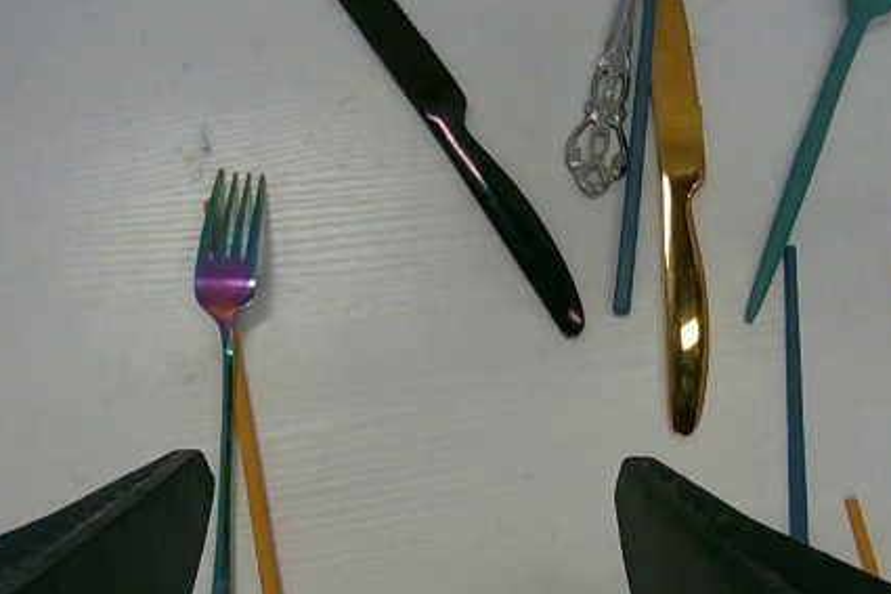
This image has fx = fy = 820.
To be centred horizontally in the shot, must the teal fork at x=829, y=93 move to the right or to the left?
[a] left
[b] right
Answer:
[a] left
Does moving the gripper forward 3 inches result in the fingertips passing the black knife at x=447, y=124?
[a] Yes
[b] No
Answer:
[b] No
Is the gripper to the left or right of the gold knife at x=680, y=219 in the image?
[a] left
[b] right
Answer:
[a] left
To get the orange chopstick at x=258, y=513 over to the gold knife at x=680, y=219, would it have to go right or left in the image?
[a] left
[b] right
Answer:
[b] right
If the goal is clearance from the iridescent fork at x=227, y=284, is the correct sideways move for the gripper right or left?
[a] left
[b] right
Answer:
[b] right
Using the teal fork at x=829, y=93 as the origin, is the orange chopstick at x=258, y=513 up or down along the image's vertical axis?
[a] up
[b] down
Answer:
[b] down
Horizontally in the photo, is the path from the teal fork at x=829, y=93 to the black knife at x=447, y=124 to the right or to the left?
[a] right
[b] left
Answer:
[b] left
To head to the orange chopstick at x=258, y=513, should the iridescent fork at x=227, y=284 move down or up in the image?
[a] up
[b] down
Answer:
[b] down
